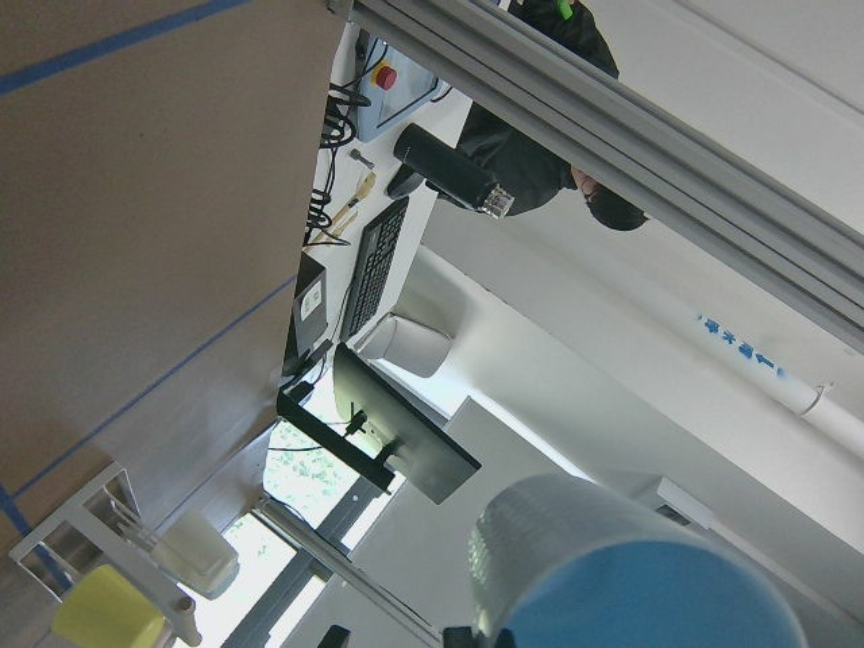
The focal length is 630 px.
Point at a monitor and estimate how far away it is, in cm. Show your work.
Location: (434, 462)
Edge pixels: (333, 373), (458, 485)
Span in the image = sqrt((458 - 333)**2 + (485 - 373)**2) = 168 px
Physical span ~ 31.1 cm
Depth = focal length * physical span / span in the image = 630 * 31.1 / 168 = 116.6 cm
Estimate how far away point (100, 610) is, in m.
0.617
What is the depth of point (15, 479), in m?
0.553
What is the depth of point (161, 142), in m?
0.450
